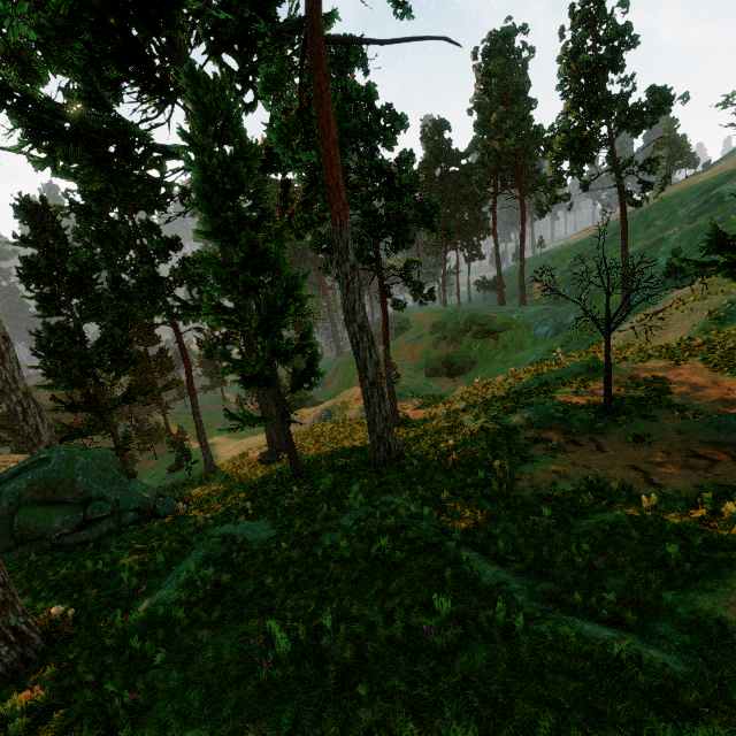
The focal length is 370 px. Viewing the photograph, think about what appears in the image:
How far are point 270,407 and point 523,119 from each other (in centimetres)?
4669

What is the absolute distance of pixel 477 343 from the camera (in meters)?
51.9

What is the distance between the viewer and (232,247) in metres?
14.4

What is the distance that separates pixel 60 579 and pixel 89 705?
687 centimetres

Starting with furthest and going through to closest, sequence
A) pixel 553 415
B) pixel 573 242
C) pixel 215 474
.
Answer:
pixel 573 242 > pixel 215 474 > pixel 553 415

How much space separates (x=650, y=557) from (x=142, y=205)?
1321 inches

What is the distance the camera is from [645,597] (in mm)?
5602

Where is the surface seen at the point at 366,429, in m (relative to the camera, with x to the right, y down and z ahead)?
(-0.13, 4.75, 28.42)

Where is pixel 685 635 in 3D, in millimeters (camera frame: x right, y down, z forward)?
(4121, 3465, 4770)

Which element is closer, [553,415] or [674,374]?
[553,415]

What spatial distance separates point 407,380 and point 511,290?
130 ft

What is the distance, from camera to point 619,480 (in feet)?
28.1

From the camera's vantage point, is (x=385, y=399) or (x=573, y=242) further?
(x=573, y=242)

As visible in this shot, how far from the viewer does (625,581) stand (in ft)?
19.6

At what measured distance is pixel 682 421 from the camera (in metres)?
10.8

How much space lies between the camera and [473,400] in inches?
848

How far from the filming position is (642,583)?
585 centimetres

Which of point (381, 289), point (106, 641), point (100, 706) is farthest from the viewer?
point (381, 289)

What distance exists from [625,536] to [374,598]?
5028 millimetres

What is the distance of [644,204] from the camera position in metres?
62.3

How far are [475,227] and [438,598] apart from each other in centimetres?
7132

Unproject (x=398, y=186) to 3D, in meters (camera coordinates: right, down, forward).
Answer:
(1.73, -10.28, 20.89)

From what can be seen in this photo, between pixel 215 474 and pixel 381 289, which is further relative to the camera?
pixel 215 474
